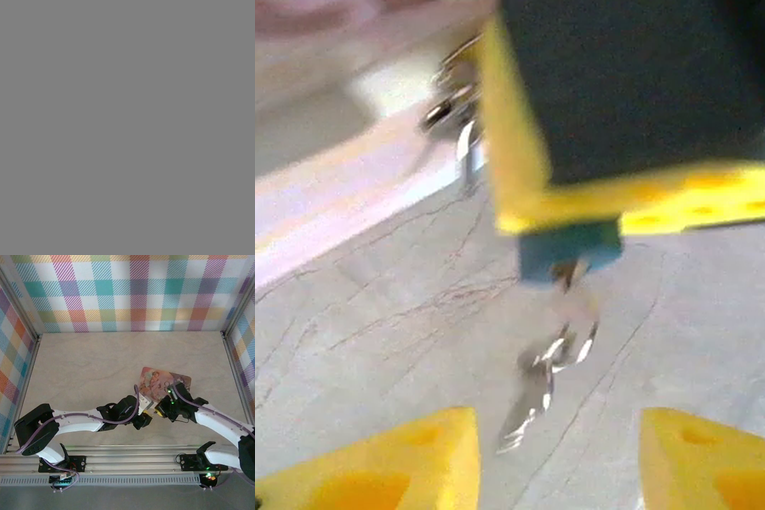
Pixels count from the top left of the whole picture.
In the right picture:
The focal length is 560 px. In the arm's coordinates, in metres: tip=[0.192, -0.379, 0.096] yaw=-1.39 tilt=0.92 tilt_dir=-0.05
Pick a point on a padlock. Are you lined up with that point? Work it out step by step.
Padlock: at (571, 250)
Where the gripper would land if lowered vertically: (482, 457)
Gap right in the picture ~ 0.002 m
Gap up in the picture ~ 0.033 m
Picture right, in the arm's axes = (cos(yaw), sin(yaw)) = (cos(-1.39), sin(-1.39)) = (0.180, -0.984)
Picture up, in the arm's axes = (-sin(yaw), cos(yaw)) = (0.984, 0.180)
Move = gap right * picture right + gap up * picture up = 0.002 * (0.180, -0.984) + 0.033 * (0.984, 0.180) = (0.033, 0.004) m
New position = tip + move = (0.192, -0.379) + (0.033, 0.004) = (0.225, -0.375) m
Length of the move = sqrt(0.033**2 + 0.004**2) = 0.033 m
Lined up (within 0.02 m)? 0.033 >= 0.02, so no
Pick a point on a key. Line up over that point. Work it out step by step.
Key: at (531, 403)
Where the gripper would land if lowered vertically: (482, 457)
Gap right in the picture ~ 0.014 m
Gap up in the picture ~ 0.016 m
Picture right, in the arm's axes = (cos(yaw), sin(yaw)) = (cos(-1.39), sin(-1.39)) = (0.180, -0.984)
Picture up, in the arm's axes = (-sin(yaw), cos(yaw)) = (0.984, 0.180)
Move = gap right * picture right + gap up * picture up = 0.014 * (0.180, -0.984) + 0.016 * (0.984, 0.180) = (0.018, -0.011) m
New position = tip + move = (0.192, -0.379) + (0.018, -0.011) = (0.210, -0.390) m
Length of the move = sqrt(0.018**2 + (-0.011)**2) = 0.021 m
Already lined up (within 0.02 m)? 0.021 >= 0.02, so no
